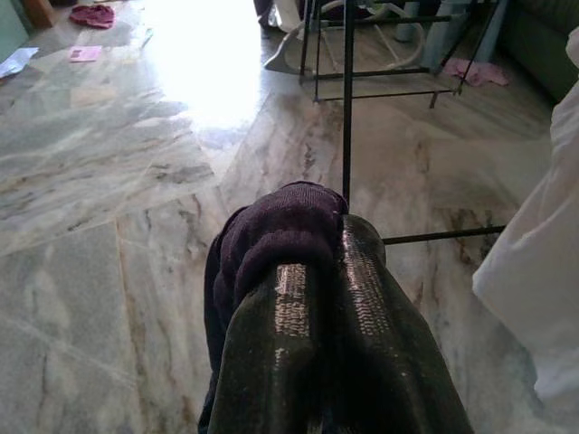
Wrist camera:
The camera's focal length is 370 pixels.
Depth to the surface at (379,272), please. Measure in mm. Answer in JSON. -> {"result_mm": 67}
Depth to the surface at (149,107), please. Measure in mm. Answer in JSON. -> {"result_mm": 1318}
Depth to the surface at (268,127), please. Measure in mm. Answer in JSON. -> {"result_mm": 1249}
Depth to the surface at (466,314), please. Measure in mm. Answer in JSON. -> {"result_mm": 850}
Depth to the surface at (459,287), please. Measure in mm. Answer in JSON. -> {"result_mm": 890}
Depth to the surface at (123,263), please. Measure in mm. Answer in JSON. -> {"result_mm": 922}
